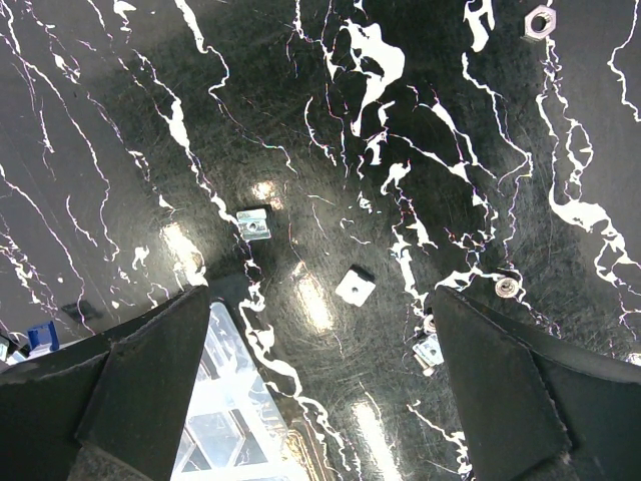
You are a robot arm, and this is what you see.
Q1. Quick one: tapping the square plate nut at (252,220) to move it nearer the small screw at (506,288). left or right side, as seen in the image?
A1. Left.

Q2. If you numbered the square plate nut at (252,220) and the small screw at (506,288) from left to right, which would get number 1: the small screw at (506,288) or the square plate nut at (252,220)?
A2. The square plate nut.

Q3. Is the hex nut at (546,14) in the direction the gripper goes when it moves left in the camera image?
A3. No.

Q4. Measured horizontally, which side edge of the photo is a shorter distance from the hex nut at (546,14): left or right?
A4. Right.

